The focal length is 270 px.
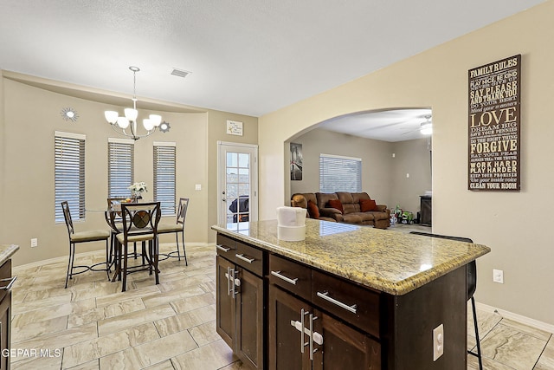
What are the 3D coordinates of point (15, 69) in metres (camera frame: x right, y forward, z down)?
(-3.52, 3.57, -1.55)

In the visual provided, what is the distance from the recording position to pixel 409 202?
28.4ft

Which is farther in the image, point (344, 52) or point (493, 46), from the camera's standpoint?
point (344, 52)

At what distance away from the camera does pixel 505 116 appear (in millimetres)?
2412

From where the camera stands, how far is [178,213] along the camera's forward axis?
441cm

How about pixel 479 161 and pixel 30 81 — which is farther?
pixel 30 81

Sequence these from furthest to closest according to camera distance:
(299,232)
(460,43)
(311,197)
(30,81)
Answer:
(311,197)
(30,81)
(460,43)
(299,232)

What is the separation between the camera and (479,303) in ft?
8.65

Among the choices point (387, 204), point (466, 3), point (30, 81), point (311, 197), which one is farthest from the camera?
point (387, 204)

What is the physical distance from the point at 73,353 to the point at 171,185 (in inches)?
144

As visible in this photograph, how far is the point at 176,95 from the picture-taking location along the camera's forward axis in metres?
4.61

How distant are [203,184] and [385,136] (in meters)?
5.72

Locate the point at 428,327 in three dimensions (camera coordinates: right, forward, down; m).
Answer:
(0.58, 1.02, 0.55)

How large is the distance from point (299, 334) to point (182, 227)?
10.7ft

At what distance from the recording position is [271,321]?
4.66 ft

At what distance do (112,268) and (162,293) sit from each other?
150cm

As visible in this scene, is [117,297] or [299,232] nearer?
[299,232]

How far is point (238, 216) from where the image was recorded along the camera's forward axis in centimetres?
576

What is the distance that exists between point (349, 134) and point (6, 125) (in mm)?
7401

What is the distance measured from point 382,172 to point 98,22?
845 centimetres

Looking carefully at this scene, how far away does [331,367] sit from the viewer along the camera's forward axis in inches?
43.0

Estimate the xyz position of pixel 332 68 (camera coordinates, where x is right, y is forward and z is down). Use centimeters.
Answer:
(75, 354, -155)

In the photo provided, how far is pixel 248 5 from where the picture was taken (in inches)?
91.8
